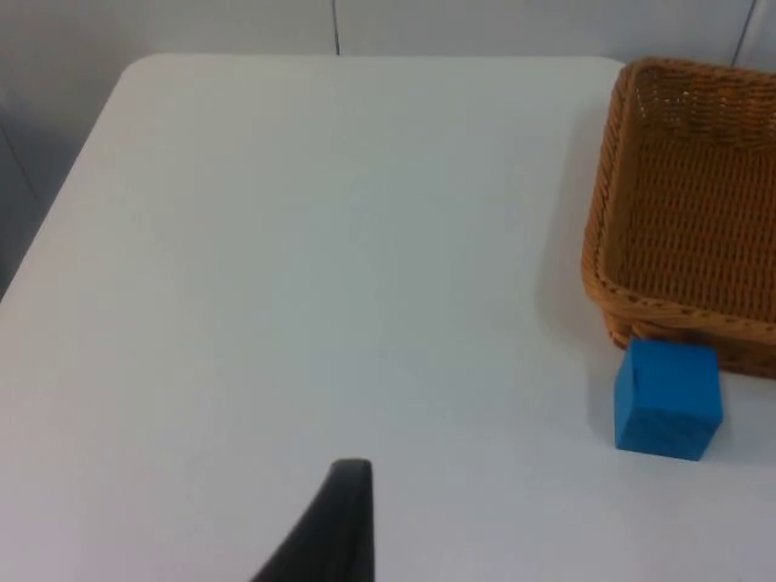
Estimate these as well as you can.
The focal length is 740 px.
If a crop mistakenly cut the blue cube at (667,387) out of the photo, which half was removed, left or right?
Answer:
right
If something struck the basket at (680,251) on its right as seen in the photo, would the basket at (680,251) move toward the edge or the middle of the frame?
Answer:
the middle
